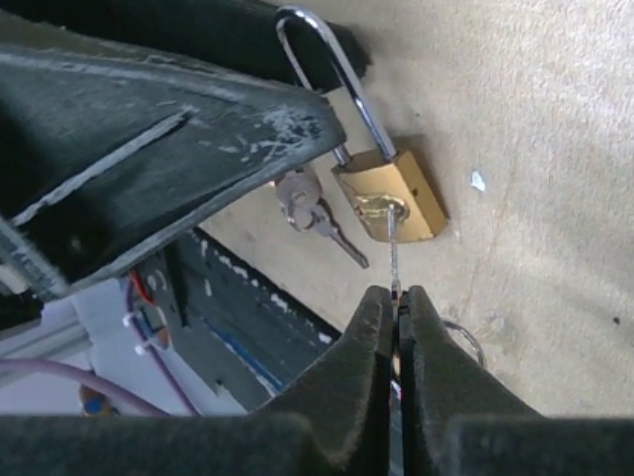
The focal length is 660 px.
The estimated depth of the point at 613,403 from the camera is 0.164 m.
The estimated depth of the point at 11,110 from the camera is 0.160 m.
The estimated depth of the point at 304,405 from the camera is 0.083 m.
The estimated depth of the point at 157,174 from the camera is 0.165 m.
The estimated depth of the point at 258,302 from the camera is 0.337 m.
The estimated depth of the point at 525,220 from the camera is 0.166 m.
